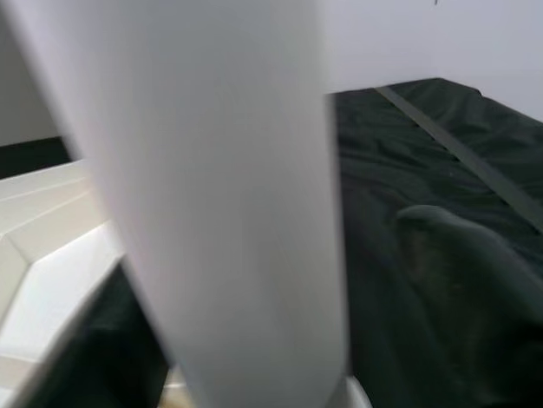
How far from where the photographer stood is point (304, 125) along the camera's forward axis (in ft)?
0.174

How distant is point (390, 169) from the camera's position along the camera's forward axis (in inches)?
15.00

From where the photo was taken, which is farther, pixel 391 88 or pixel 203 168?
pixel 391 88

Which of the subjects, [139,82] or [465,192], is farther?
[465,192]

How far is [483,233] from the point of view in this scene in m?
0.071

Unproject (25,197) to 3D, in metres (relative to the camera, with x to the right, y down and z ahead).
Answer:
(-0.214, -0.006, 0.303)

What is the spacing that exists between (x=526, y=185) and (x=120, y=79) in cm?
38.9

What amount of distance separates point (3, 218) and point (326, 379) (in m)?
0.336

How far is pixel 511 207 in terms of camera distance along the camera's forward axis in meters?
0.306

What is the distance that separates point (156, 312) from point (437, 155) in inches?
15.99

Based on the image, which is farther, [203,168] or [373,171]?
[373,171]

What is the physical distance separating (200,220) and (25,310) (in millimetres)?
254

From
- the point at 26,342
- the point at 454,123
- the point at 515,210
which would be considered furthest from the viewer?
the point at 454,123

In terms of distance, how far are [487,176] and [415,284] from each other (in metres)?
0.340

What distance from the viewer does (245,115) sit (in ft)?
0.157

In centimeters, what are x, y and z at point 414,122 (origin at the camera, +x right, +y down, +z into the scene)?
(19.7, -11.2, 48.4)

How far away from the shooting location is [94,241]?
0.303 meters

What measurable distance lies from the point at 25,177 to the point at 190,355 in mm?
331

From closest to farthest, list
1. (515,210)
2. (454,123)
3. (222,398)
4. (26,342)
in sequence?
(222,398) < (26,342) < (515,210) < (454,123)

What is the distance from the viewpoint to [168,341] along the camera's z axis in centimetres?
6.4

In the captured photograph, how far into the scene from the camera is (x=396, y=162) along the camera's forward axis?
395 mm

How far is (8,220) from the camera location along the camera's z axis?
302mm

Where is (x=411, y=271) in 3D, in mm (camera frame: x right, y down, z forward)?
(32, 15, 79)
